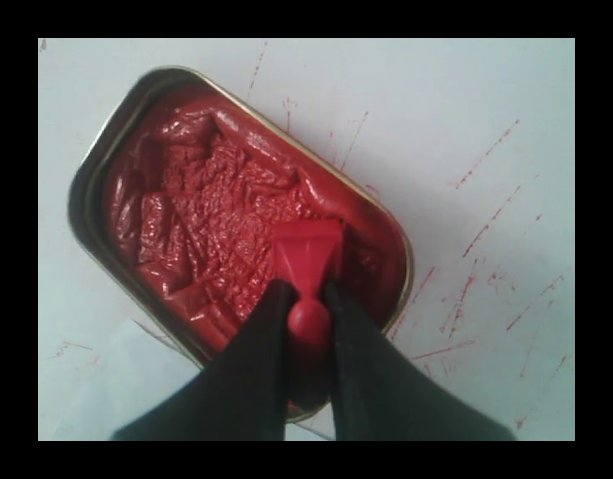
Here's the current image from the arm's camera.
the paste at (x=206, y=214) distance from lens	16.7 cm
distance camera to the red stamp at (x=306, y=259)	11.2 cm
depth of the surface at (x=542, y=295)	18.5 cm
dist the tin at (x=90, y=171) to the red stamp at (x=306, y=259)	10.3 cm
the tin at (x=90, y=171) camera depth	16.3 cm
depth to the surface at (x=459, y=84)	17.7 cm
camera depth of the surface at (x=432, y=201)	18.1 cm
